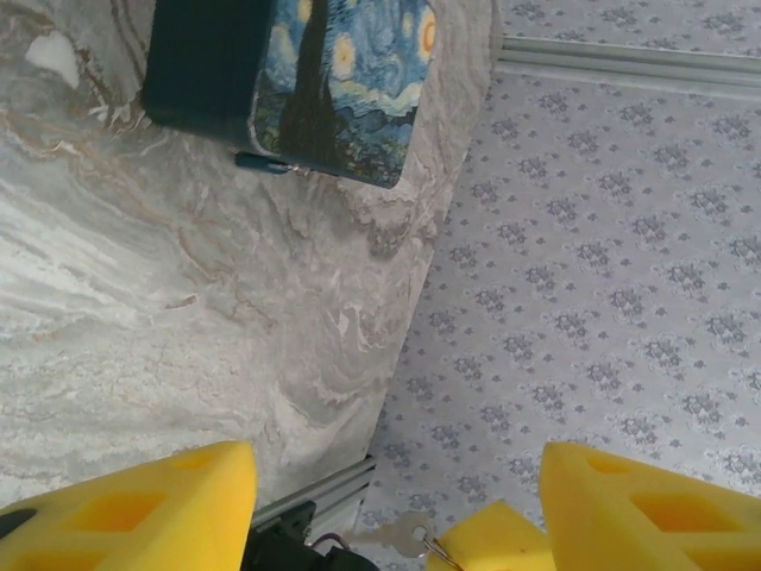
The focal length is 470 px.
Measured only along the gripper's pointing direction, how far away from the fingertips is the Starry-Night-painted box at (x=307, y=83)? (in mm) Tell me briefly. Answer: 183 millimetres or so.
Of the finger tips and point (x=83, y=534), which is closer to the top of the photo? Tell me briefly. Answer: The finger tips are closer to the top edge than point (x=83, y=534).
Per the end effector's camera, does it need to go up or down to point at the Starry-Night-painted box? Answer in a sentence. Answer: It has to go up to point at the Starry-Night-painted box.
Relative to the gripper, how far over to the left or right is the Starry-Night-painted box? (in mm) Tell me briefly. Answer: Looks like 43 millimetres left.
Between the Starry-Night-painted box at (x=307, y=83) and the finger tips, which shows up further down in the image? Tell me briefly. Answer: In the image, the finger tips appear further down.
